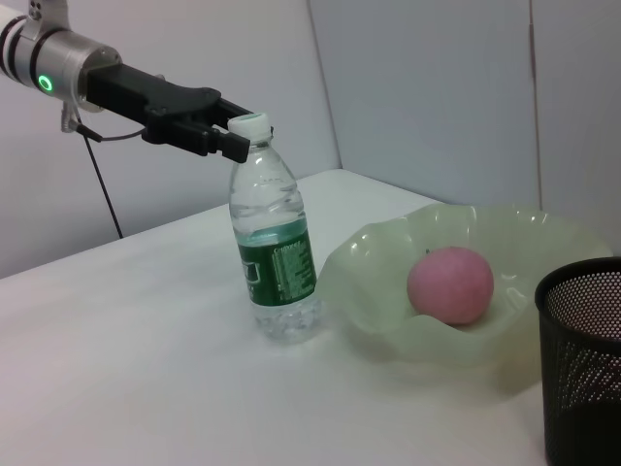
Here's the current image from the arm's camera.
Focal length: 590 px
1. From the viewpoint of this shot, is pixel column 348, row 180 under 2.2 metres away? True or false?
True
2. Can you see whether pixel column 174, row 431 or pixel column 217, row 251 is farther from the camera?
Pixel column 217, row 251
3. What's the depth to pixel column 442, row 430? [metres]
0.371 metres
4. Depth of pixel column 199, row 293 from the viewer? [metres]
0.619 metres
